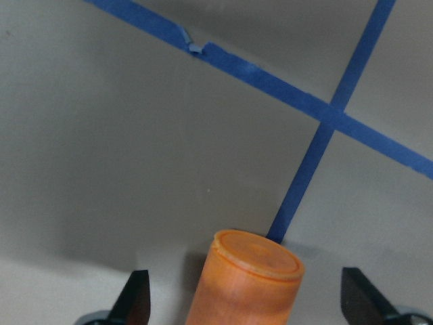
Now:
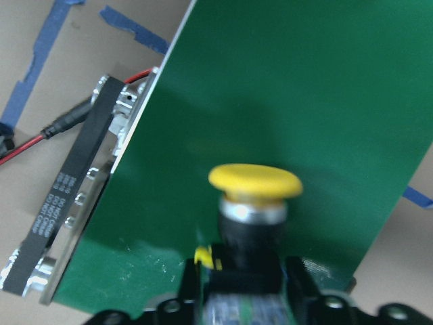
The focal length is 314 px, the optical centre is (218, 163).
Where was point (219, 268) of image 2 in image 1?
moved
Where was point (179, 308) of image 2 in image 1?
on the gripper
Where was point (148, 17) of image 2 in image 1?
out of view
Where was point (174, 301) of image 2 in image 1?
on the gripper
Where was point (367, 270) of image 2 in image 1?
out of view
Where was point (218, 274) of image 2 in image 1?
moved
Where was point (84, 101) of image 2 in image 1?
out of view
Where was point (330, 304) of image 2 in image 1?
on the gripper
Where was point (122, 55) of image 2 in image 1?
out of view
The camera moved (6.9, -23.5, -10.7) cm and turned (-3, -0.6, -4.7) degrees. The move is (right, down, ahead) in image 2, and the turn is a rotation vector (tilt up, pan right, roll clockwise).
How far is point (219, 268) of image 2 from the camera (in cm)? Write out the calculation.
Match in image 1: it moved, so can't triangulate
Depth ≈ 13.7 cm
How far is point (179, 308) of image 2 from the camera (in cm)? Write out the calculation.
Match in image 1: it moves with the camera, so can't triangulate
Depth ≈ 10.8 cm
